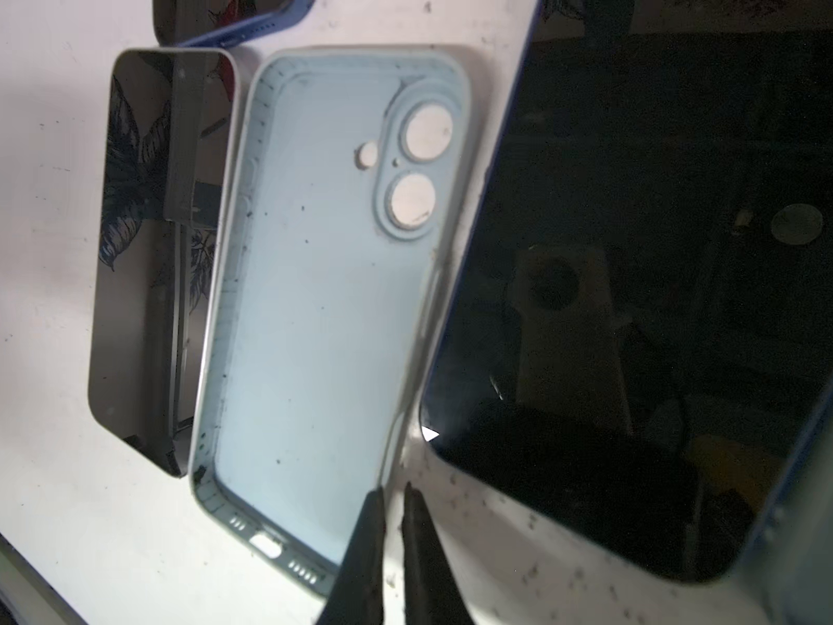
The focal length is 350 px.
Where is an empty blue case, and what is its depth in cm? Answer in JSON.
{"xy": [328, 297], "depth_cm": 11.1}
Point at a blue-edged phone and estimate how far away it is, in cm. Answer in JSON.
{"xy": [653, 271], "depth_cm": 7.4}
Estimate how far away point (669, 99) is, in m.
0.07
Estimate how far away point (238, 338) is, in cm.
12.8
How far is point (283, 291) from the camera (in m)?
0.12
